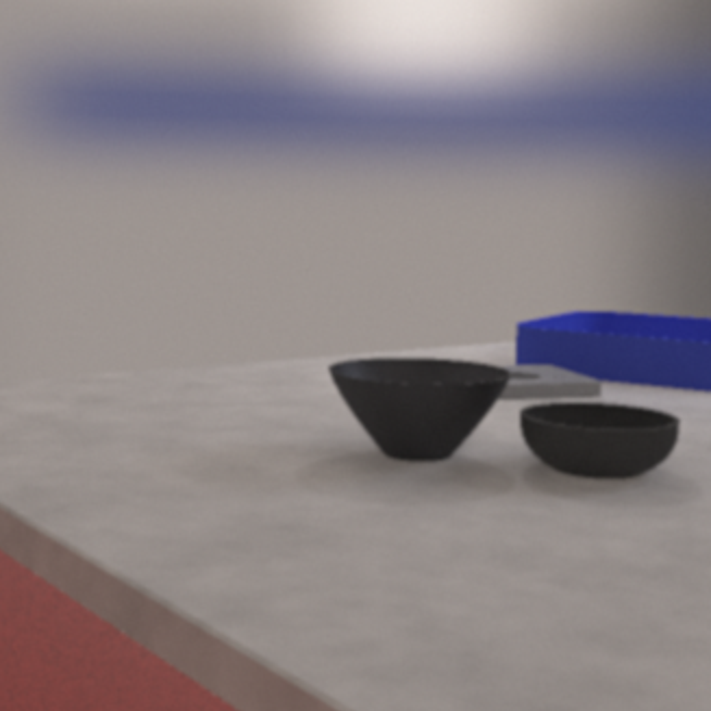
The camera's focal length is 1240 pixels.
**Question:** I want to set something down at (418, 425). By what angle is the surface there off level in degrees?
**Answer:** 54 deg

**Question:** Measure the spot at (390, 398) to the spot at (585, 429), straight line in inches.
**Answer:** 5 inches

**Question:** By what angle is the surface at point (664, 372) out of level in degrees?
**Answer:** 90 deg

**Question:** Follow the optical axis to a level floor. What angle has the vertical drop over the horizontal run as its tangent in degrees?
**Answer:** 8 deg

